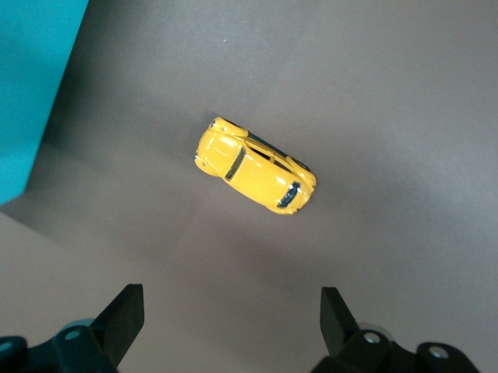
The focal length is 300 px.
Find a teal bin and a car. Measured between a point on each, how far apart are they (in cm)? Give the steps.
Teal bin: pixel (27, 86), depth ≈ 22.8 cm
Car: pixel (255, 165), depth ≈ 23.6 cm
Gap across the image ≈ 18.4 cm
Depth gap = 23.6 - 22.8 = 0.8 cm
Total distance = √(gap across the image² + depth gap²) = √(18.4² + 0.8²) = 18.4 cm
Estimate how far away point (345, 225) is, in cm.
27.6
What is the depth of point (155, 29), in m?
0.242
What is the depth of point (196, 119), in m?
0.262
